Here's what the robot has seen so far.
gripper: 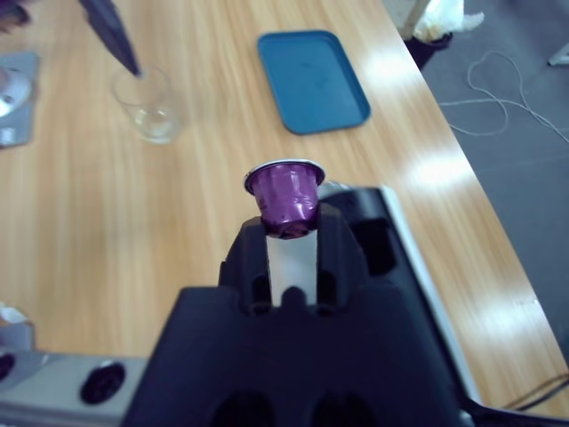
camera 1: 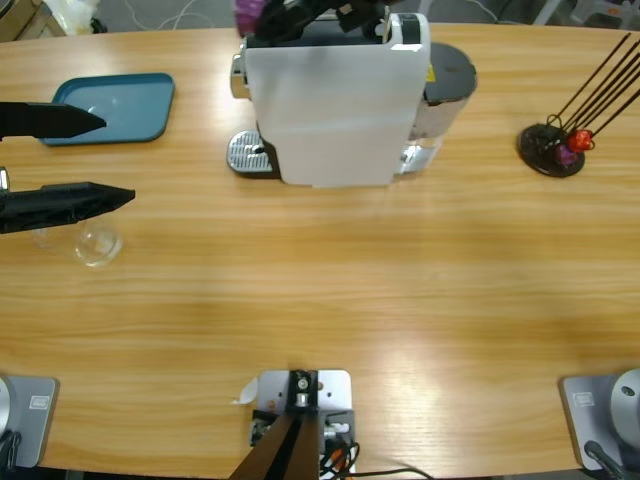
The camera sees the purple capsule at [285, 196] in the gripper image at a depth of 4.6 inches.
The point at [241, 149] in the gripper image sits 16.7 inches from the camera.
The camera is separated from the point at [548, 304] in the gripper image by 48.8 inches.
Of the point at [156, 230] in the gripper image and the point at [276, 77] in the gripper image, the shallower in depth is the point at [156, 230] in the gripper image.
